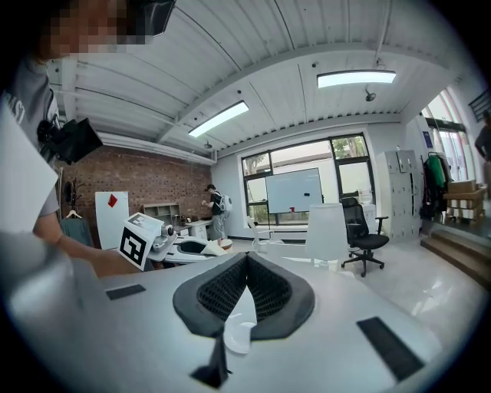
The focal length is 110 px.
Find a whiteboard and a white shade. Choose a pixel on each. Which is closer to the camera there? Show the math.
Whiteboard: pixel (297, 189), depth ≈ 238.2 cm
White shade: pixel (326, 243), depth ≈ 32.2 cm
Depths: 32.2 < 238.2
Closer to the camera: white shade
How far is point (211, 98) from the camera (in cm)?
133.1
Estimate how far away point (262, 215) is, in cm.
346.5
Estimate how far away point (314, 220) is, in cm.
37.0
